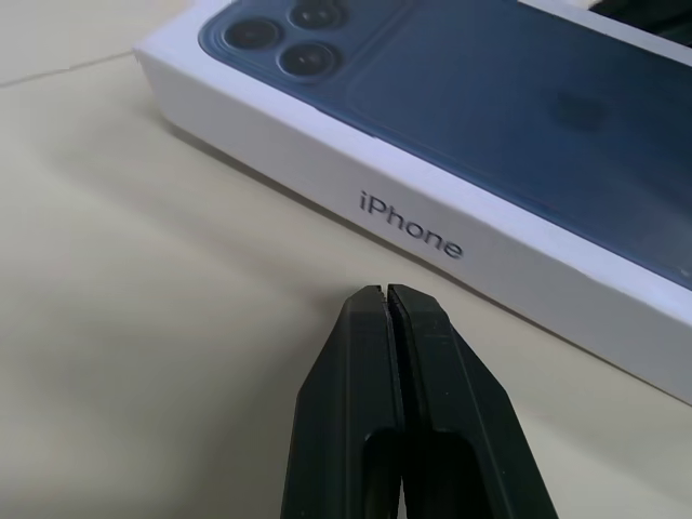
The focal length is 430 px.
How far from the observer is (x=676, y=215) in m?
0.091

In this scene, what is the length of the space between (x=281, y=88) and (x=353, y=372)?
7.1cm

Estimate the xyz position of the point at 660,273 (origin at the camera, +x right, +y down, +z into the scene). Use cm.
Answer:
(6.3, 0.2, 8.4)

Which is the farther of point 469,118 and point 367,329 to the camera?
point 469,118

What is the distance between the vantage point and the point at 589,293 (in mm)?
87

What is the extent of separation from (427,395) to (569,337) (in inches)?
2.34

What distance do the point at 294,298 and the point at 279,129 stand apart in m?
0.041

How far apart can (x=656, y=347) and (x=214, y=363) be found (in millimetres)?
96

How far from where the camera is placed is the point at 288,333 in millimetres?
100

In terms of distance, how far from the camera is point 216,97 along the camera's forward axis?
0.102 meters

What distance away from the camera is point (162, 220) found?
0.112 meters

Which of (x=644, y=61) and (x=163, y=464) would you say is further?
(x=644, y=61)

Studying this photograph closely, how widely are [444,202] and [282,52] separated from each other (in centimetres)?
5.7

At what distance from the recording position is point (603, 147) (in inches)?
3.94

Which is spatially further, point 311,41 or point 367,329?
point 311,41

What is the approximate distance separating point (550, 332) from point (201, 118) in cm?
10.5

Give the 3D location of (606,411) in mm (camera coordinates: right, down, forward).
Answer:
(62, 35, 100)

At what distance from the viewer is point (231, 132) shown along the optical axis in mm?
108

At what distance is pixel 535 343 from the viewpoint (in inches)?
4.17

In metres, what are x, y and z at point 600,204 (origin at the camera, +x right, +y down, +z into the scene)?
(0.055, -0.012, 0.092)

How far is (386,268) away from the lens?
111 mm
